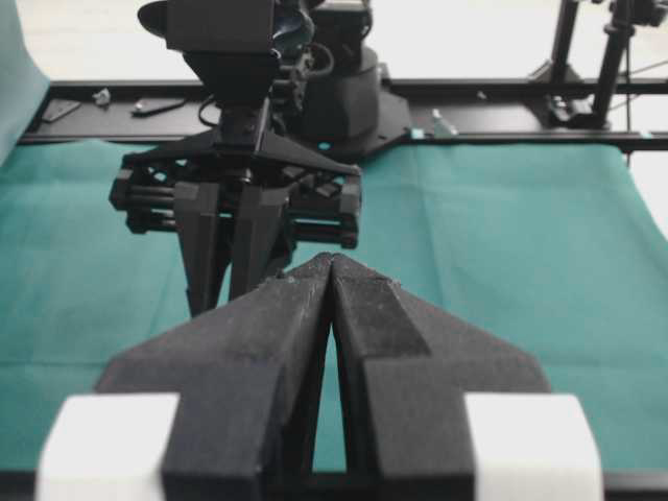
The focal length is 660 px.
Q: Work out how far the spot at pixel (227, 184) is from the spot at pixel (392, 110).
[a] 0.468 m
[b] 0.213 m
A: [a]
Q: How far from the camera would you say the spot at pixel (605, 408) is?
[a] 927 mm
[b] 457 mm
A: [b]
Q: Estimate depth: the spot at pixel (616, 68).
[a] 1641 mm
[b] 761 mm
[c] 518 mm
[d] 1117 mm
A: [b]
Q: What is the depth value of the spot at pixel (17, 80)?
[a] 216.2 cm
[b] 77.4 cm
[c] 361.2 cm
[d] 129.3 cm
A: [b]
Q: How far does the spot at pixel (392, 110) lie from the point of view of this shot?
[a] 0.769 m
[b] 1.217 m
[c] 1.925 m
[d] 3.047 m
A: [a]
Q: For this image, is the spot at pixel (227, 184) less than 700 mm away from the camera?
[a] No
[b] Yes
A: [b]
